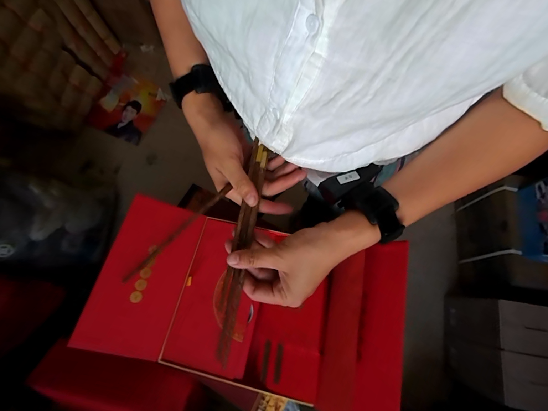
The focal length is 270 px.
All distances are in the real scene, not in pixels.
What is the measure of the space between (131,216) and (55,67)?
1306 millimetres

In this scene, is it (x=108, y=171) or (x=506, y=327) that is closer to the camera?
(x=506, y=327)

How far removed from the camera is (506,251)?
1.015m

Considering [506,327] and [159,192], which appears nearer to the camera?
[506,327]

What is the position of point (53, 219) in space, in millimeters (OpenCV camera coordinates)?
(-807, 52, 976)

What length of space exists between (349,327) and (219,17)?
41.2cm

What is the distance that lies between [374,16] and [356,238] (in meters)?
0.186

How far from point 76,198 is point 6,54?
0.655 metres

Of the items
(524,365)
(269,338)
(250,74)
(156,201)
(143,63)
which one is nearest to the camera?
(250,74)

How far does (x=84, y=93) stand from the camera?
4.789ft

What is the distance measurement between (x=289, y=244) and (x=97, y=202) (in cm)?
117.5

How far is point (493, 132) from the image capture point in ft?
0.862

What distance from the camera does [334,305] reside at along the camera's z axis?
1.441 feet

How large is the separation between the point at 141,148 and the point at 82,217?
531 millimetres

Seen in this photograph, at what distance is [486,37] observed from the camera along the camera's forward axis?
0.140 metres

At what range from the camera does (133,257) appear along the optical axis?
0.518m

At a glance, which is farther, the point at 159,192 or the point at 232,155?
the point at 159,192

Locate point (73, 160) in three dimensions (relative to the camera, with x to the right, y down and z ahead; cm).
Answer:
(-101.3, -22.8, 135.0)

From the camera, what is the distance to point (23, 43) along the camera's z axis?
1.147 m

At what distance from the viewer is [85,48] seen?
147.9 cm

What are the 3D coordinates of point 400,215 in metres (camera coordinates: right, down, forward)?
(0.128, 0.010, 0.271)

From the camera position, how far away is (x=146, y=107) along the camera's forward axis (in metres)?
1.555

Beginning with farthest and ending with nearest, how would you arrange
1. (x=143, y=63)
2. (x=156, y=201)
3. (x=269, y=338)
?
(x=143, y=63)
(x=156, y=201)
(x=269, y=338)
